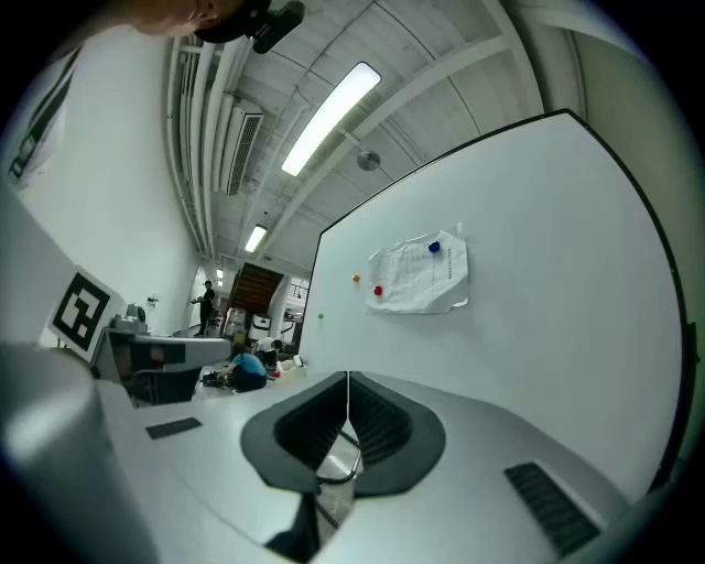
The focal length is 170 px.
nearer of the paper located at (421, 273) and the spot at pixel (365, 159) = the paper located at (421, 273)
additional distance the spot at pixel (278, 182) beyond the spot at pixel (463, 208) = 1.501 m
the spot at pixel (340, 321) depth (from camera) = 0.606 m
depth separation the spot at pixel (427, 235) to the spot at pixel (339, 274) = 0.277 m
